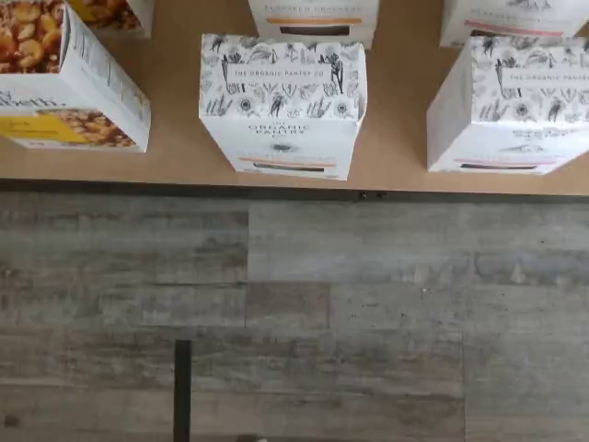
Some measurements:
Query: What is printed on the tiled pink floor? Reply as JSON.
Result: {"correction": "The floor is not pink tile; it is grey with a wood-plank look.", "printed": null}
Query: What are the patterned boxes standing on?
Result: A brown shelf or tabletop
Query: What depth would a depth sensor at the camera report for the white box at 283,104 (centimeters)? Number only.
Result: 40.7
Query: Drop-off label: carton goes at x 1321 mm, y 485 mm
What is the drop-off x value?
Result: The drop-off x value is 1321 mm.
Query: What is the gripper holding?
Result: Nothing
